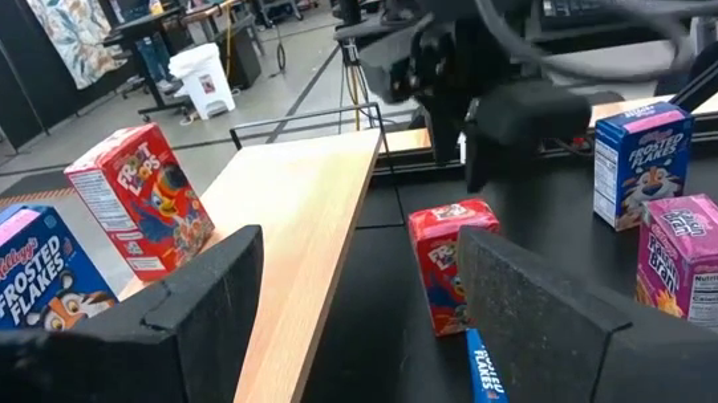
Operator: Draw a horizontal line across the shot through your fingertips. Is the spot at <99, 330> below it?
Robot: yes
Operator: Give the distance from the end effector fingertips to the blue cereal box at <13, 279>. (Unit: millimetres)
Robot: 232 millimetres
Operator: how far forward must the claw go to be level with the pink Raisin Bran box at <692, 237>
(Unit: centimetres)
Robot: 16 centimetres
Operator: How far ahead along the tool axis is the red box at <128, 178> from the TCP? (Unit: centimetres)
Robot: 21 centimetres
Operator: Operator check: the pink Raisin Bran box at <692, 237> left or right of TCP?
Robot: right
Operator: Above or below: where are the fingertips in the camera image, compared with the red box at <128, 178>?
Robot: below
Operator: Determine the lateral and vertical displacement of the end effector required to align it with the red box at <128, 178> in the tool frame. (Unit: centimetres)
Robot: left: 16 centimetres, down: 7 centimetres
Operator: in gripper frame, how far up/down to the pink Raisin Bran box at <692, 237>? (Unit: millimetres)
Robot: down: 87 millimetres
